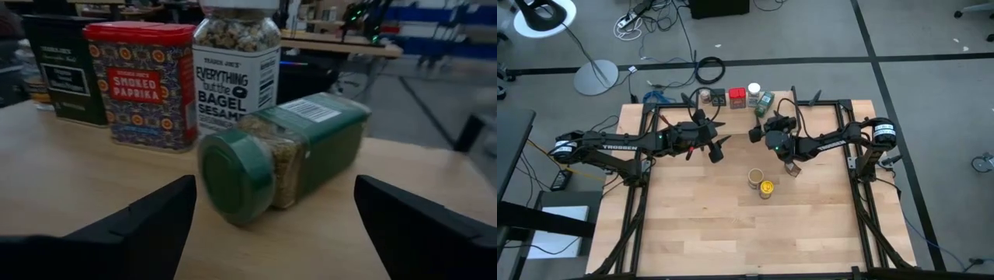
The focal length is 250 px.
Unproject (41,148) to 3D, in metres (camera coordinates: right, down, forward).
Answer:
(-0.151, 0.005, 0.181)

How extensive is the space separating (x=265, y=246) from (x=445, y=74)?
17.171 ft

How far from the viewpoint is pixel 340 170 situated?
0.547 ft

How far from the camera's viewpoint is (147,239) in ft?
0.221

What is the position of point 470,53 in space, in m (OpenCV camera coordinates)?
(3.682, -1.477, 4.193)

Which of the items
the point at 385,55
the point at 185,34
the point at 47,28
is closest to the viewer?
the point at 185,34

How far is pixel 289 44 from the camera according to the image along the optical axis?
198.4 cm

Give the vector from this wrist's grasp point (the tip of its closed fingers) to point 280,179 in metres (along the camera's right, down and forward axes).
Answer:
(0.004, 0.000, 0.014)

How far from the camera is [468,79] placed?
386.7cm

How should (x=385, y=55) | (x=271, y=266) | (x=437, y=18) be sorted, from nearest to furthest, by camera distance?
(x=271, y=266) < (x=385, y=55) < (x=437, y=18)

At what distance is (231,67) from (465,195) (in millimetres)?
159

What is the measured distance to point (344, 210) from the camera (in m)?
0.137

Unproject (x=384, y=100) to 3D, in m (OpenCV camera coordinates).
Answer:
(1.614, -0.492, 3.037)

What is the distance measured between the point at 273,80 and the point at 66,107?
178 mm

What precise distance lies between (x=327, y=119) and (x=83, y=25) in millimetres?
176

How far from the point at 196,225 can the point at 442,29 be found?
18.080 feet

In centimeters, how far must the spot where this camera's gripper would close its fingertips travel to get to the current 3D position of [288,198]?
2.7

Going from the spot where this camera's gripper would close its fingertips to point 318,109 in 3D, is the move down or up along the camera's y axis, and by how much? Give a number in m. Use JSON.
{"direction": "up", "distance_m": 0.038}

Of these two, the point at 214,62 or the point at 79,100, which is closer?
the point at 214,62

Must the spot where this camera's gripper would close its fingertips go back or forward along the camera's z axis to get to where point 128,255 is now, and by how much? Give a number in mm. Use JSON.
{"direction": "back", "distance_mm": 50}

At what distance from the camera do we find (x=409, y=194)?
85 mm

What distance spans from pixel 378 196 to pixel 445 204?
89 mm

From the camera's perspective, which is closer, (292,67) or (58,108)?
(58,108)

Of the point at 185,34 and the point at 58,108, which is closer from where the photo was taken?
the point at 185,34

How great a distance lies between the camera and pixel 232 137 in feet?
0.377

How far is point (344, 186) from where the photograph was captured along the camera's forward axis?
0.155 m

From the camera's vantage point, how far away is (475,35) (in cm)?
412.9
